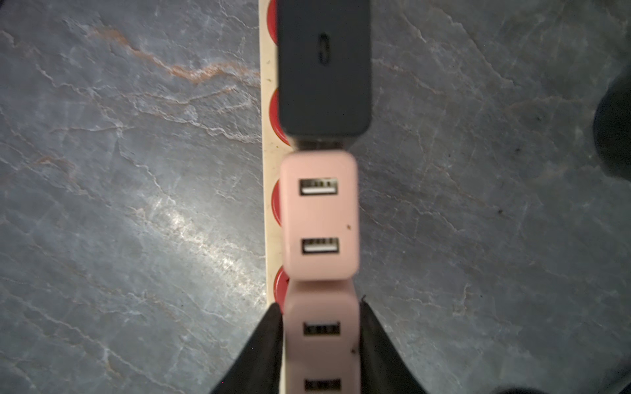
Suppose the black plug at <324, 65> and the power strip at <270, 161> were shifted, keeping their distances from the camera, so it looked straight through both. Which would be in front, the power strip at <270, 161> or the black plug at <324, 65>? The black plug
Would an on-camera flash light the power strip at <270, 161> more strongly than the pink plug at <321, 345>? No
